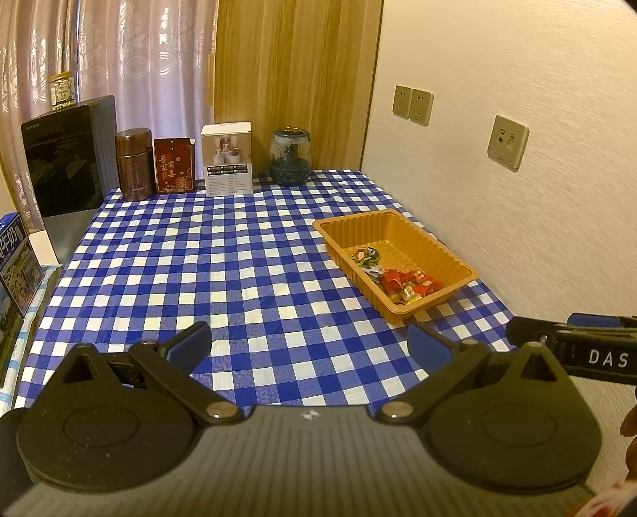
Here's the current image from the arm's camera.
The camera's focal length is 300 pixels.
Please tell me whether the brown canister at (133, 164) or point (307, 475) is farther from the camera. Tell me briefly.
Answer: I'd go with the brown canister at (133, 164).
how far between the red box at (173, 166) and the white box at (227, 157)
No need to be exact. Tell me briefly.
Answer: Close to 16 cm.
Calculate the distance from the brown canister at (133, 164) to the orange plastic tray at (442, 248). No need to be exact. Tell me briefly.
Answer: I'd say 77 cm.
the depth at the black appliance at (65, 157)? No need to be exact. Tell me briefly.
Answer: Maybe 68 cm.
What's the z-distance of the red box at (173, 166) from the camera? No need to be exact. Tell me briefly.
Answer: It's roughly 71 cm from the lens.
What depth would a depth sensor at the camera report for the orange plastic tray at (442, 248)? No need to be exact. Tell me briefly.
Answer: 54 cm, roughly.
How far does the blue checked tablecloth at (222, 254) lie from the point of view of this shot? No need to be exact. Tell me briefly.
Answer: 57 cm.
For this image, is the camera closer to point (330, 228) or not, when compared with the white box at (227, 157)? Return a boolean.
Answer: True
